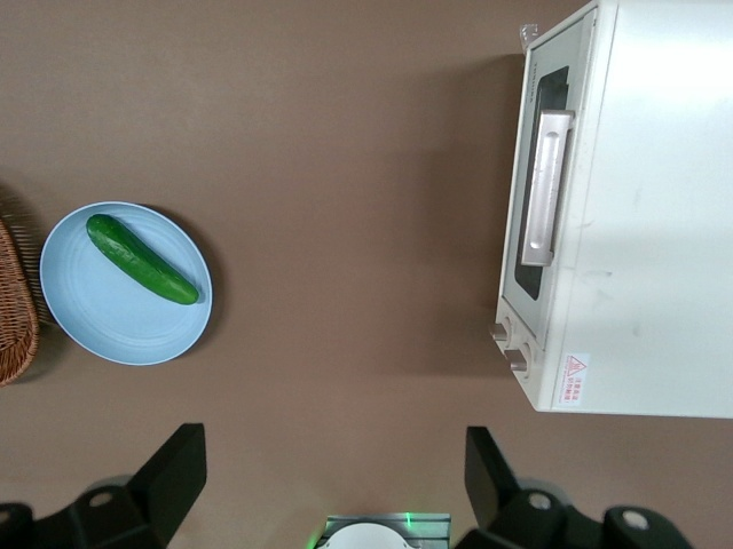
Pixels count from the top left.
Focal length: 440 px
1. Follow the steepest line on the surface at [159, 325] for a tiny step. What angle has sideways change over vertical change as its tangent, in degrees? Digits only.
86
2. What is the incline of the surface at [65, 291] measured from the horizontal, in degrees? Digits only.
26
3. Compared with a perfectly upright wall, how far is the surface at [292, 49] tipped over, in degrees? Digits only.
90
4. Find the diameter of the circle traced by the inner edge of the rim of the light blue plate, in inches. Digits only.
8
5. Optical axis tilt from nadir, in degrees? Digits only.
16
